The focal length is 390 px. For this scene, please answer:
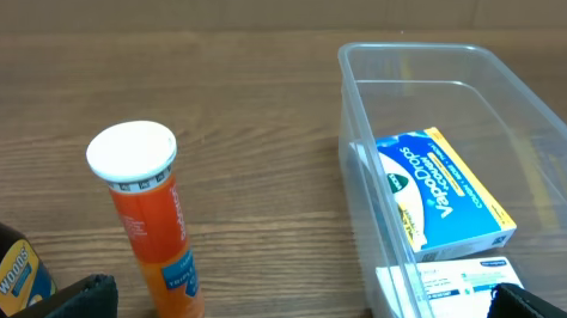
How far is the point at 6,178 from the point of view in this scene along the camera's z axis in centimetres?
33.7

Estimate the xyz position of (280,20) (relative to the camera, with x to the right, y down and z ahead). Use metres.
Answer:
(-0.004, -0.206, 0.579)

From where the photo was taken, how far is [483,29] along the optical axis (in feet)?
2.013

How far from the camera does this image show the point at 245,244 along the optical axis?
0.952 feet

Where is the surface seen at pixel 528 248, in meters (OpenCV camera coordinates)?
(0.188, 0.069, 0.288)

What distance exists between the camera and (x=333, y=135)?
392 millimetres

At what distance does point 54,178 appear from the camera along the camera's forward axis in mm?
338

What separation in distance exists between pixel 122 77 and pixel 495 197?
0.423m

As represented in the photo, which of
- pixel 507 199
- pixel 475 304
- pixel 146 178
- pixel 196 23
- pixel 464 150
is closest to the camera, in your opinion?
pixel 146 178

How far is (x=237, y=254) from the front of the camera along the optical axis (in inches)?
11.17

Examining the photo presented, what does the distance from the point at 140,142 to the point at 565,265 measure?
0.997 ft

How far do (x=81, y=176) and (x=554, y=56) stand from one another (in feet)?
2.062

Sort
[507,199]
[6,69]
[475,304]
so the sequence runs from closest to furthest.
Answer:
[475,304]
[507,199]
[6,69]

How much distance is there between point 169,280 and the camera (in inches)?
7.85

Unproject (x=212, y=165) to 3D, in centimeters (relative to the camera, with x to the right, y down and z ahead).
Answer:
(-6.4, 0.6, 35.5)

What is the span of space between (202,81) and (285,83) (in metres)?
0.098

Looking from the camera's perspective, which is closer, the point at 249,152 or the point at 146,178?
the point at 146,178

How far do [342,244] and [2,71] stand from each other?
454 millimetres

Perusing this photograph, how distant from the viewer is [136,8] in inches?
21.71

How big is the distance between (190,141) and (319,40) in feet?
0.925

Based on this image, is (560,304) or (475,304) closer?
(475,304)

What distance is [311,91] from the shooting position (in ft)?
1.494
